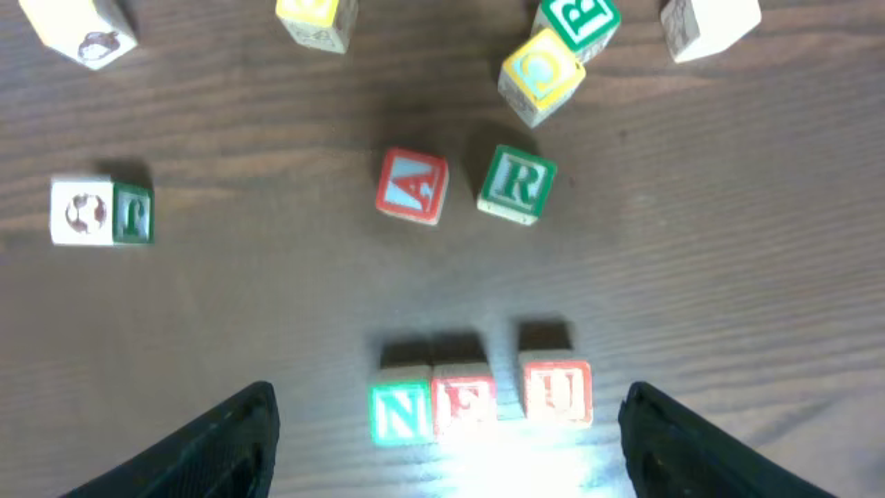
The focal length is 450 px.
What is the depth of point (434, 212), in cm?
21.4
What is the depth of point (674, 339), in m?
0.239
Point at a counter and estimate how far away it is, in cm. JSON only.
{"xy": [719, 277], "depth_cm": 23.9}
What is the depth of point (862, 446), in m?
0.235
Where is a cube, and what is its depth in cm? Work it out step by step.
Position in the image: (412, 186)
Edge pixels: (404, 218), (419, 153)
Apparent size = √((419 − 404)² + (218 − 153)²) = 67 px
Physical size ≈ 3.2 cm
Depth = focal length × physical size ÷ apparent size = 450 × 3.2 ÷ 67 = 21.5 cm
